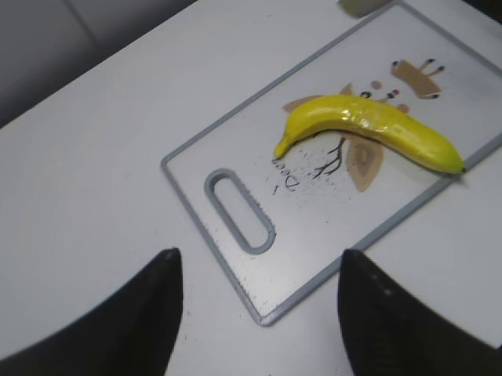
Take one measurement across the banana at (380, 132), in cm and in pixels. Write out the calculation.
Physical span ≈ 15.7 cm
Edges: (287, 124), (446, 138)
Span in pixels = √((446 − 287)² + (138 − 124)²) = 160 px
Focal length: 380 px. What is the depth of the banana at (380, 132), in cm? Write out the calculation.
Depth = focal length × physical span ÷ span in pixels = 380 × 15.7 ÷ 160 = 37.3 cm
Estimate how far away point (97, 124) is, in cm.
51.2
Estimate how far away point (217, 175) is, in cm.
43.8
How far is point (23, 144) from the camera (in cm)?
52.5
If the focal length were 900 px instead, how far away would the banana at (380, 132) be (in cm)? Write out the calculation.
Depth = focal length × physical span ÷ span in pixels = 900 × 15.7 ÷ 160 = 88.3 cm
